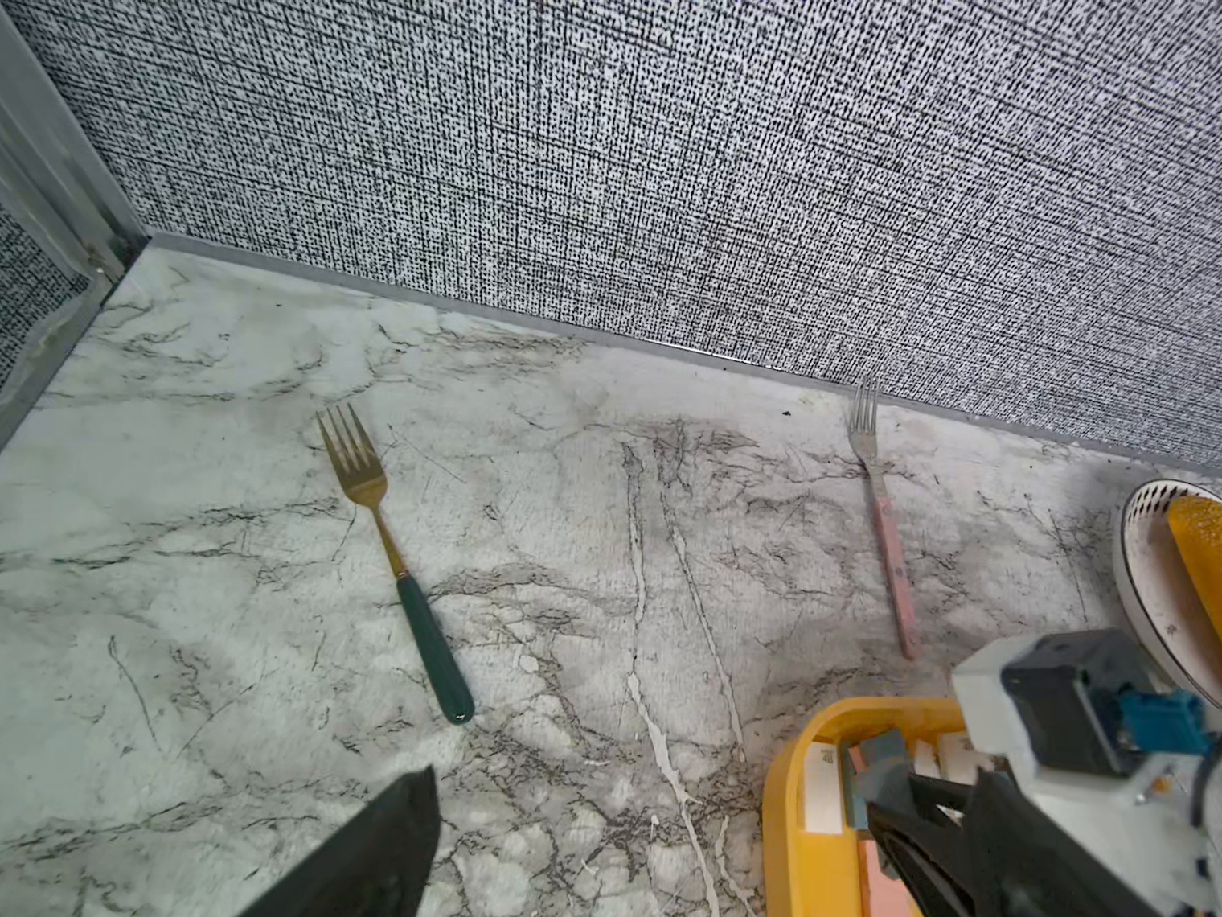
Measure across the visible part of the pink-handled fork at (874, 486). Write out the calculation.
Physical span ≈ 21.1 cm
Edges: (857, 386), (905, 657)
Apparent span = √((905 − 857)² + (657 − 386)²) = 275 px
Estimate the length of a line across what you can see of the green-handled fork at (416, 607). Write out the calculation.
Physical span ≈ 19.9 cm
Edges: (333, 407), (464, 721)
Apparent span = √((464 − 333)² + (721 − 407)²) = 340 px
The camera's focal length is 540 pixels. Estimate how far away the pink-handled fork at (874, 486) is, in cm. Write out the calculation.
Distance = focal length × physical span ÷ apparent span = 540 × 21.1 ÷ 275 = 41.4 cm
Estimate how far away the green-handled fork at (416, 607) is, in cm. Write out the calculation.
Distance = focal length × physical span ÷ apparent span = 540 × 19.9 ÷ 340 = 31.6 cm
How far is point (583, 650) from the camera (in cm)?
31.6
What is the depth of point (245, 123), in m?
0.33
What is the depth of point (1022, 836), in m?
0.07
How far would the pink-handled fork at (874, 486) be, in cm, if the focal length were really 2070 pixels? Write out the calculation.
Distance = focal length × physical span ÷ apparent span = 2070 × 21.1 ÷ 275 = 158.8 cm
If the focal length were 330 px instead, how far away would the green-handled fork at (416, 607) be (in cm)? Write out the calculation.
Distance = focal length × physical span ÷ apparent span = 330 × 19.9 ÷ 340 = 19.3 cm
